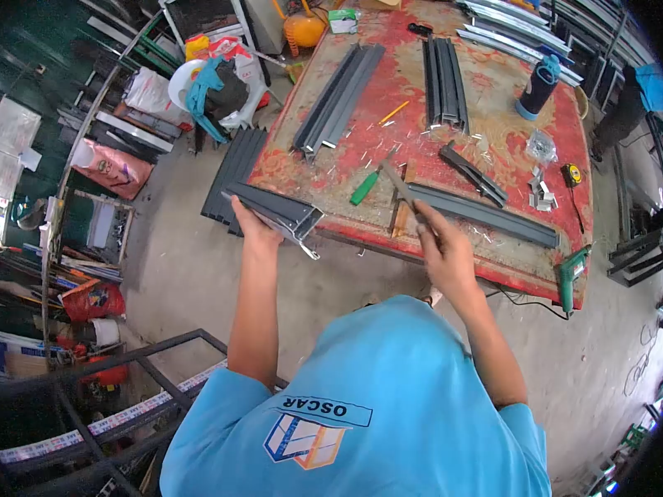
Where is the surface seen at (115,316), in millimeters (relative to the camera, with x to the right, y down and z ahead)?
(-2076, 700, 1745)

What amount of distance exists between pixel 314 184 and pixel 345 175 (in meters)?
0.10

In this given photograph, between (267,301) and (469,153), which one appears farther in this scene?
(469,153)

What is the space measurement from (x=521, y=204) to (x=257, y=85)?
157.1 centimetres

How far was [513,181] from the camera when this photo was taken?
62.3 cm

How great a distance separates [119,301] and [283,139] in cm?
234.7

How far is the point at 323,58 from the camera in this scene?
0.81 meters

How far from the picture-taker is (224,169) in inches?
44.27

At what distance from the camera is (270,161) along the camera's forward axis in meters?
0.80

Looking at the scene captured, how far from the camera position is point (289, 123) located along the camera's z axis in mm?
810

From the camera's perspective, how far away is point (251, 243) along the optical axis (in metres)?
0.40

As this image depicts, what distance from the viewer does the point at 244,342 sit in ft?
1.21

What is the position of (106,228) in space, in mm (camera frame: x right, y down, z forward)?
(-2496, -193, 1994)

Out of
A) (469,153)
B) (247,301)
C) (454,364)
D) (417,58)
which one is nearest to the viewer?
(454,364)

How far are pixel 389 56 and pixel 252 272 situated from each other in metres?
0.96

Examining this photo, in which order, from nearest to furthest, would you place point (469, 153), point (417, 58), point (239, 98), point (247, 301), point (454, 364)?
point (454, 364) < point (247, 301) < point (469, 153) < point (417, 58) < point (239, 98)

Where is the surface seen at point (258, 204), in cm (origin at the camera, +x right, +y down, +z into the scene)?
(-12.5, -7.5, 42.0)

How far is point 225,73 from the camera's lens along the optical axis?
1.21 metres

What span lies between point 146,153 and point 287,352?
2229 millimetres

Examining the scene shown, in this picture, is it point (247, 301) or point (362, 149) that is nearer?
point (247, 301)

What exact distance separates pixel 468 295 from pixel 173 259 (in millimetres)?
1978

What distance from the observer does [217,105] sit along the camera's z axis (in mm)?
1216

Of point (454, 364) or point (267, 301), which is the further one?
point (267, 301)
